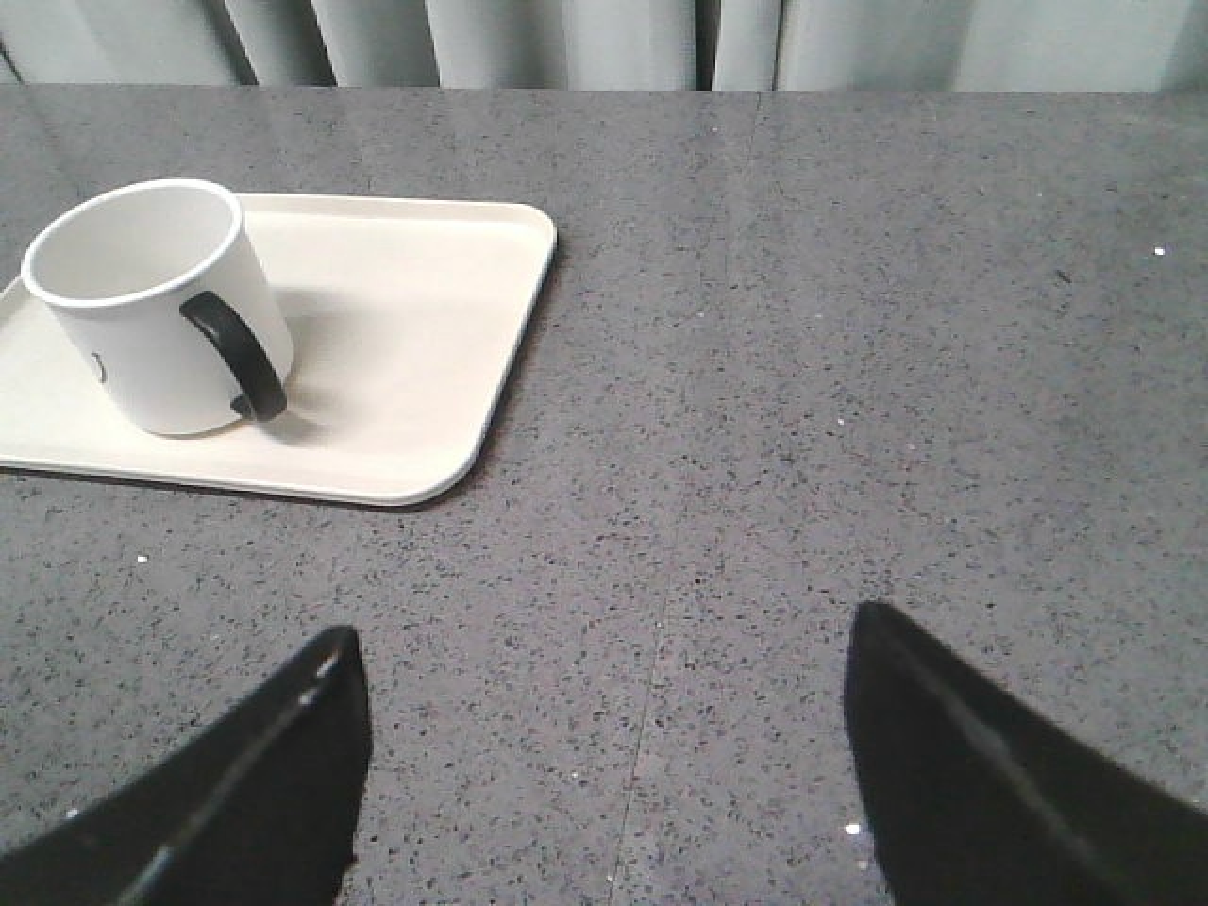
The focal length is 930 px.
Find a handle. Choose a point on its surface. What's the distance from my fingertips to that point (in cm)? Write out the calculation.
Where the fingertips would meet: pixel (622, 686), depth ≈ 11.7 cm
Handle: pixel (261, 401), depth ≈ 40.1 cm
Ahead = object depth - fingertip depth = 40.1 - 11.7 = 28.4 cm
Right of the fingertips ≈ -14.8 cm
Down from the fingertips ≈ -4.5 cm
Straight-line distance = √(ahead² + right² + down²) = √(28.4² + (-14.8)² + (-4.5)²) = 32.3 cm
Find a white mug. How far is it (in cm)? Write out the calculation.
Position in the image: (116, 253)
Edge pixels: (111, 191), (203, 430)
Size in pixels = √((203 - 111)² + (430 - 191)²) = 256 px
Physical size ≈ 11.8 cm
Depth = focal length · physical size / size in pixels = 930 · 11.8 / 256 = 42.9 cm
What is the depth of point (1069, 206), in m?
0.504
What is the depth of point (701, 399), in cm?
43.3
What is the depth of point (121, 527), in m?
0.413
